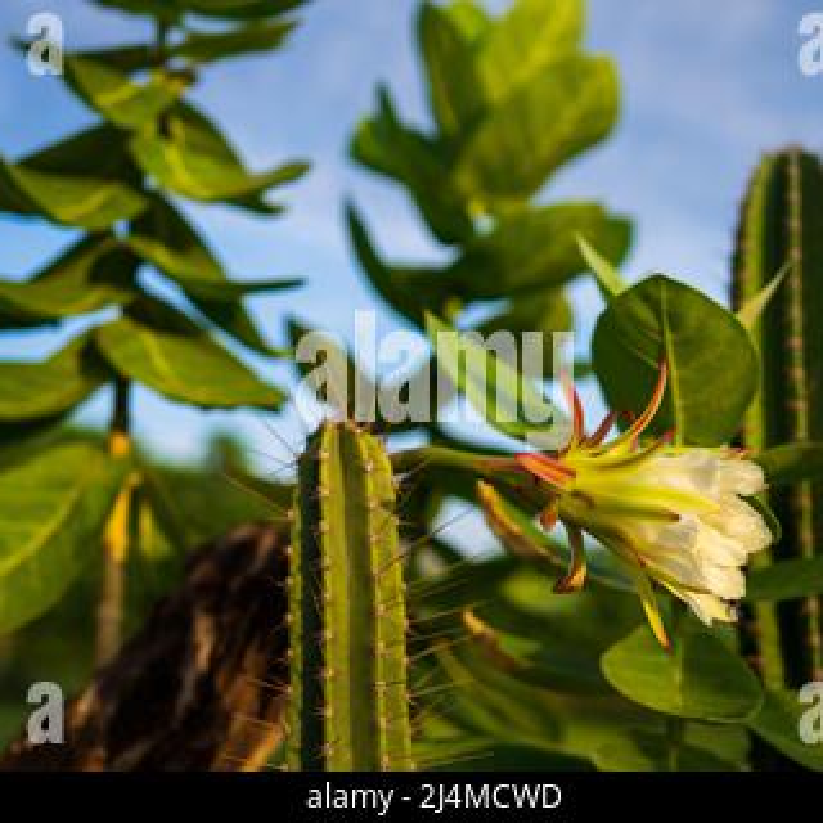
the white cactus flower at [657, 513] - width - 9.3 cm
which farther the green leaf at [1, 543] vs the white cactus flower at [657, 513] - the green leaf
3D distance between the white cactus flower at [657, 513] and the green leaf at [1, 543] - 47.0 cm
